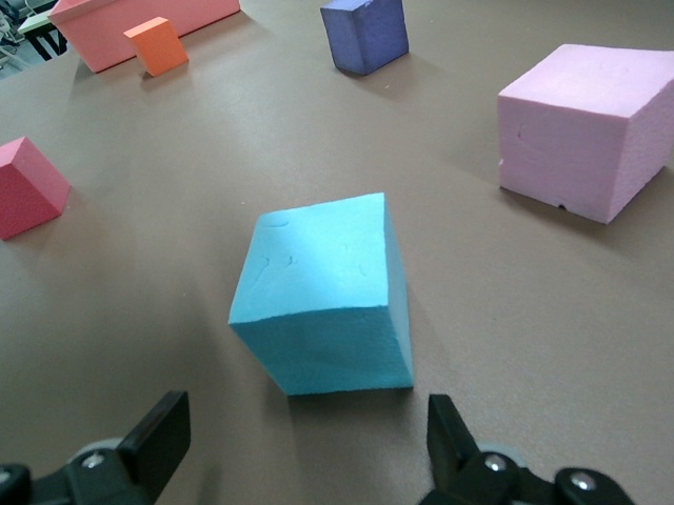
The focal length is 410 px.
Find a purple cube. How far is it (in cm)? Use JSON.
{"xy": [365, 31], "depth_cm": 39.2}
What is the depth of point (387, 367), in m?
0.164
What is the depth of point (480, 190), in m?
0.252
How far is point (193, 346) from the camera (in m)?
0.227
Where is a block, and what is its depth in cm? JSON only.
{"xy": [319, 310], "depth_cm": 13.9}
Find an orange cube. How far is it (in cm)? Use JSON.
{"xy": [155, 41], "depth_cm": 60.6}
